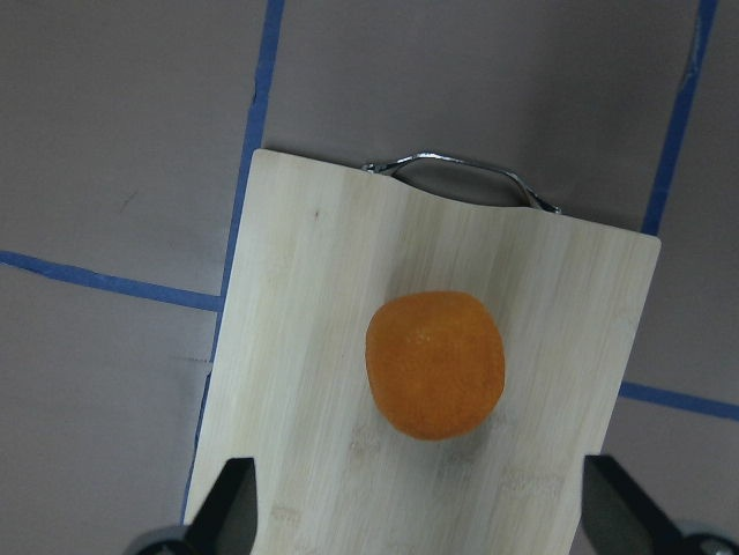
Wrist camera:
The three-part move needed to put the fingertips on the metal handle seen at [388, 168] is 4 millimetres left, 103 millimetres up and 136 millimetres forward.
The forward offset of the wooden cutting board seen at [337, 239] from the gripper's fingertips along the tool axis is 131 millimetres.
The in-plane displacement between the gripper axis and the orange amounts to 15 millimetres right and 15 millimetres up.
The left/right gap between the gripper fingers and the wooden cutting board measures 31 millimetres left.
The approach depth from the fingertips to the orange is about 76 millimetres.
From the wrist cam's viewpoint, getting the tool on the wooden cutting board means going up.
